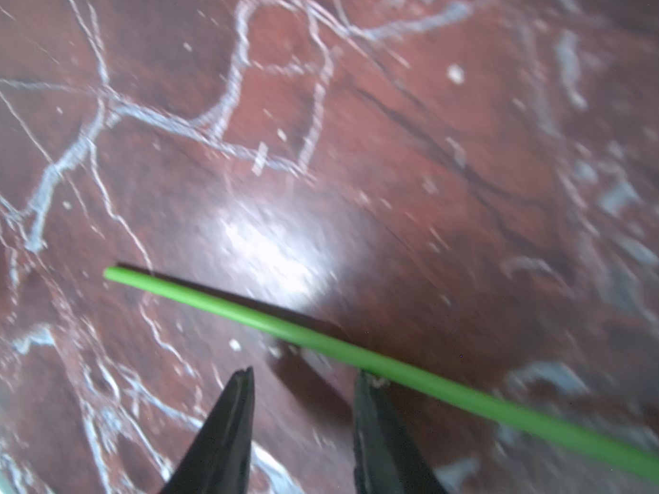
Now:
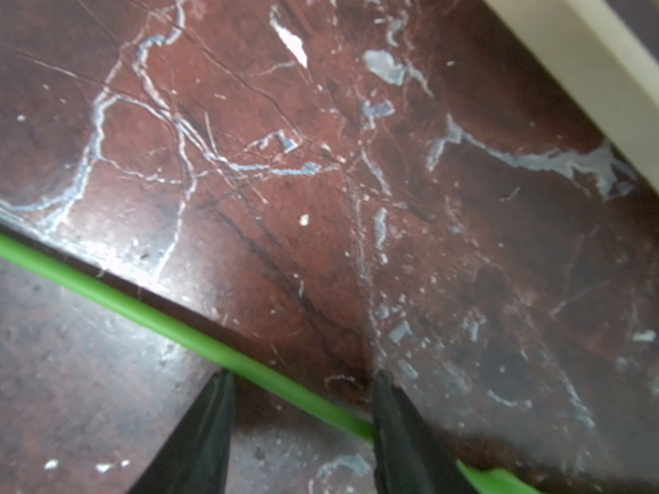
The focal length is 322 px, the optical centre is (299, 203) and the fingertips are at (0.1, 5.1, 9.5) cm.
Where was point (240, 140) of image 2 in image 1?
[369, 2]
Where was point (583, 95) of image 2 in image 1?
out of view
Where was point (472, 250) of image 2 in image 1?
out of view
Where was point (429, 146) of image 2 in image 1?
out of view
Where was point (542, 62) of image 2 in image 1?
out of view
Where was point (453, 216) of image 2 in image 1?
out of view
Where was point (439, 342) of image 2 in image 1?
out of view
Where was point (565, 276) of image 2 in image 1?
out of view
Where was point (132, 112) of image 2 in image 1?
[267, 11]
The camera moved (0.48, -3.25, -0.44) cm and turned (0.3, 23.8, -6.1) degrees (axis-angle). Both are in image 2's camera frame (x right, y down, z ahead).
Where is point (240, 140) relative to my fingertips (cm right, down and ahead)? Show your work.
In image 1: (369, 2)
Lens distortion: small
Without the rotation = (369, 2) rotated by (-0.3, -23.8, 6.1) degrees = (254, 9)
Shift in y = 9 - 140 = -131 px
Pixels from centre = 9 - 203 = -194 px
Depth = (focal length * move down - pixels from centre * move ahead) / shift = (322 * (-3.25) - (-194) * (-0.44)) / (-131) = (-1046.5 - 85.36) / (-131) = -1131.86 / (-131) = 8.6 cm
Right of the camera = (x - centre x) * depth / focal length = (240 - 299) * 8.6 / 322 = -1.6 cm
Down from the camera = (y - centre y) * depth / focal length = (140 - 203) * 8.6 / 322 = -1.7 cm
From the fingertips = (right, down, depth) - fingertips = (-1.6, -1.7, 8.6) - (0.1, 5.1, 9.5) = (-1.7, -6.8, -0.9) cm
Is that point where the fingertips would close? no
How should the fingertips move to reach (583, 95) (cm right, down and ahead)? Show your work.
In image 1: out of view, so can't triangulate
Depth by eye ≈ 8.8 cm
Right of the camera ≈ 7.8 cm
Down from the camera ≈ -2.8 cm
From the fingertips = (right, down, depth) - fingertips = (7.8, -2.8, 8.8) - (0.1, 5.1, 9.5) = (7.7, -7.9, -0.7) cm
Is that point where the fingertips would close? no
